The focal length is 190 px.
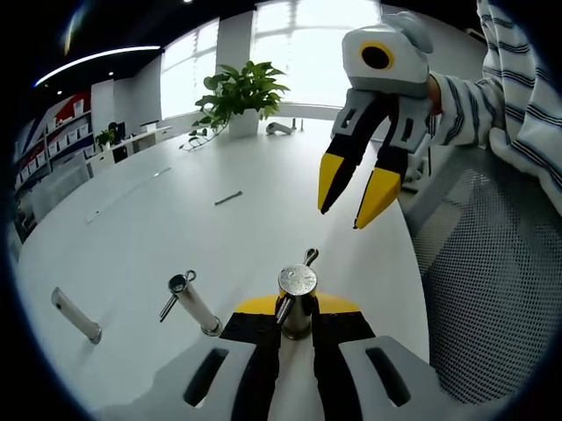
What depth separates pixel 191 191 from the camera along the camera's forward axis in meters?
0.310

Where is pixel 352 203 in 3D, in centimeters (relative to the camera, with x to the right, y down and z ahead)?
(9.4, -1.7, 28.6)

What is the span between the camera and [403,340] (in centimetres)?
10.7

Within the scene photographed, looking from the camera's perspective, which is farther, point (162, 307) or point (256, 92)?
point (256, 92)

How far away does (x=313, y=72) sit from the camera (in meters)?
1.805

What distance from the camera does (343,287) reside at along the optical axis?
159mm

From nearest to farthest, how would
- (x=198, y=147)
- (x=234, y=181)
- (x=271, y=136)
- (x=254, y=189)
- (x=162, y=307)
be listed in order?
(x=162, y=307) < (x=254, y=189) < (x=234, y=181) < (x=198, y=147) < (x=271, y=136)

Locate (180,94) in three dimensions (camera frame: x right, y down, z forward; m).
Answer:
(-2.104, -2.232, 2.428)

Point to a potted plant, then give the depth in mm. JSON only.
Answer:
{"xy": [239, 91], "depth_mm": 608}

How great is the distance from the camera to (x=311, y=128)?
39.82 inches

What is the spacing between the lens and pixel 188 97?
2441 mm

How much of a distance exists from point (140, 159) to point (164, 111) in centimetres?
342.1

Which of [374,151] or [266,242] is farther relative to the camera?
[374,151]

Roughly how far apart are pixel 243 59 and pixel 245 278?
2.874 m

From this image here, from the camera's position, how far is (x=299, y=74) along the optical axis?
6.098ft

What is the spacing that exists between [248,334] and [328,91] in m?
2.453

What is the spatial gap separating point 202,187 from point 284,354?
31.6cm

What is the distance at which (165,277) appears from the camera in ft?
0.497
